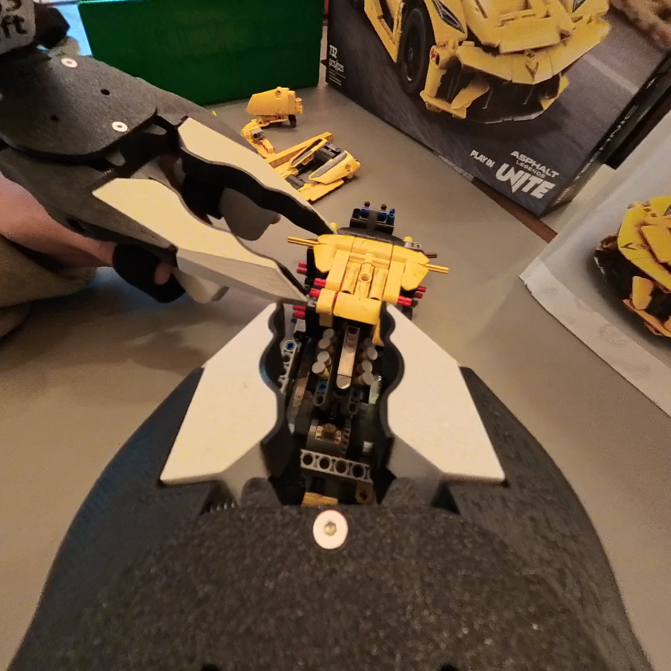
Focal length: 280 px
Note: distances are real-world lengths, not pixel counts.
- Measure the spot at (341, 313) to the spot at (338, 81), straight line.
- approx. 0.451 m
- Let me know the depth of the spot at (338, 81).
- approx. 0.415 m
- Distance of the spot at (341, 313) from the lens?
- approx. 0.148 m
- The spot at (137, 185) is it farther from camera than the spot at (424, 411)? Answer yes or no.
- yes
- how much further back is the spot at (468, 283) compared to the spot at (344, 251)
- approx. 0.086 m
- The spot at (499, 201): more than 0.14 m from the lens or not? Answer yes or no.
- yes
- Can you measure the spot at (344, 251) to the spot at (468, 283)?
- approx. 0.143 m
